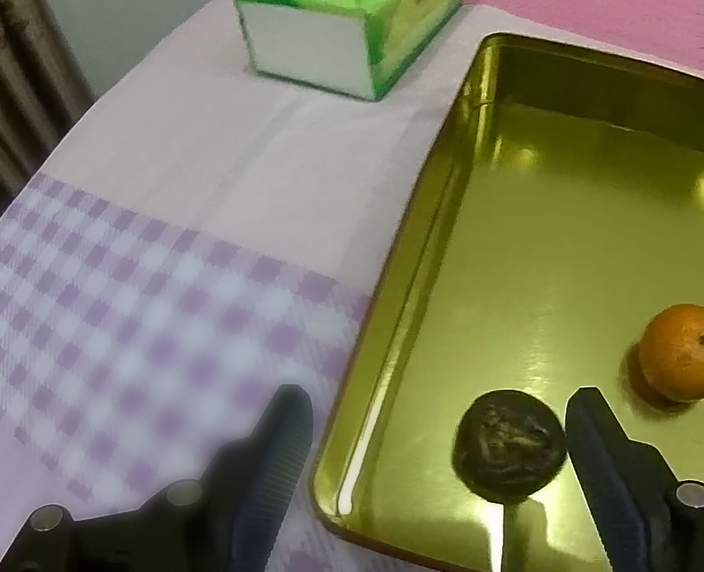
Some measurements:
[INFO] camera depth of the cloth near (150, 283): 22.9 centimeters
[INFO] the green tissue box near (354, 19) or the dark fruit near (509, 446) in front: The dark fruit
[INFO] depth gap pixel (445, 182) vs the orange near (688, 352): 6.5 centimeters
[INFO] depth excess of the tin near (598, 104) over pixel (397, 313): 4.8 centimeters
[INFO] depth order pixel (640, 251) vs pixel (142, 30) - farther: Pixel (142, 30)
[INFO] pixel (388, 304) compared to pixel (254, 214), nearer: Pixel (388, 304)
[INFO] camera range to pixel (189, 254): 23.3 centimeters
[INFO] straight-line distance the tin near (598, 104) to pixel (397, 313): 16.3 centimeters
